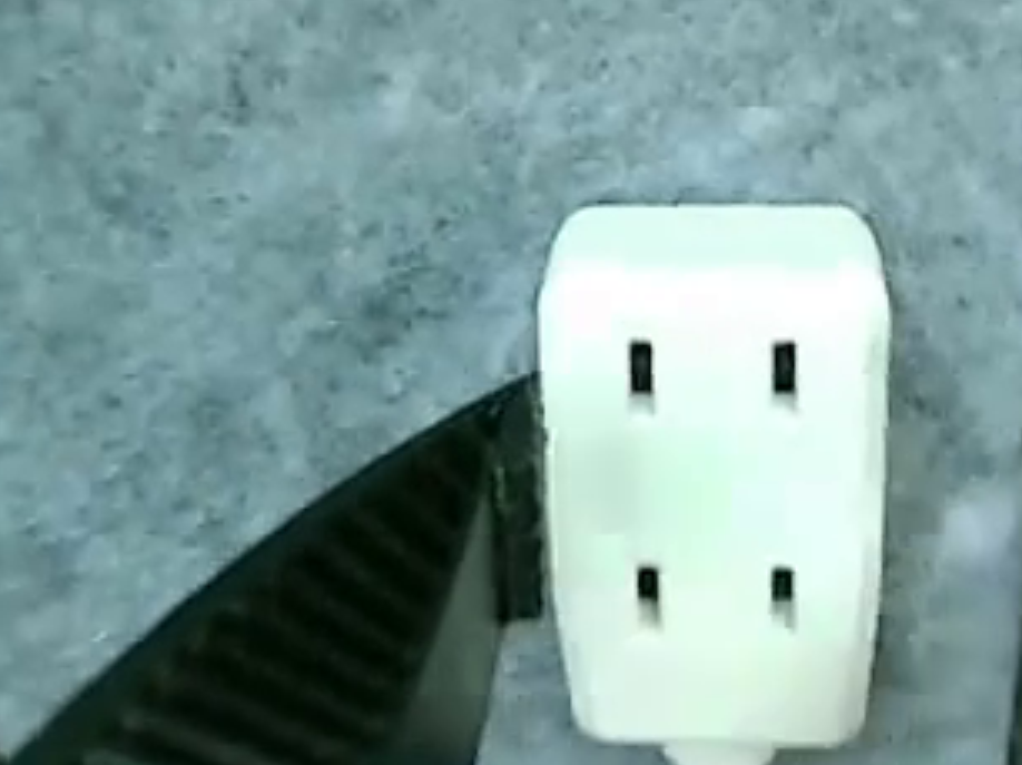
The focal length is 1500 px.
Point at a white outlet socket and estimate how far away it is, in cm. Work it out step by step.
Pixel: (709, 482)
Endpoints: (546, 491), (883, 491)
Size in the image = 883 − 546 = 337 px
Real size ≈ 2.9 cm
Distance from the camera = focal length × real size / size in the image = 1500 × 2.9 / 337 = 12.9 cm
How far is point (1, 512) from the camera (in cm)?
15.6
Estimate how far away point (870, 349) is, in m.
0.13
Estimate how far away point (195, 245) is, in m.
0.14
